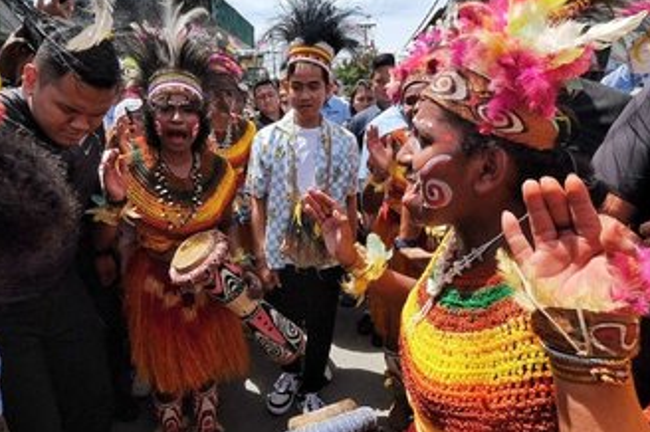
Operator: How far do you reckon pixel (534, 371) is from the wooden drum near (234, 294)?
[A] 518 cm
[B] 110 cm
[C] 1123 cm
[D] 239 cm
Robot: B
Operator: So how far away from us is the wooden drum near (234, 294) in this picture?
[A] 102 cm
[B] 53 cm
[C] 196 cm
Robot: C
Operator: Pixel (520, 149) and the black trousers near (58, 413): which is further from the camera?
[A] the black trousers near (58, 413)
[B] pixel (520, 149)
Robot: A
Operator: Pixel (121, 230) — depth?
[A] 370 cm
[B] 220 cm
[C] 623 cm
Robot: B
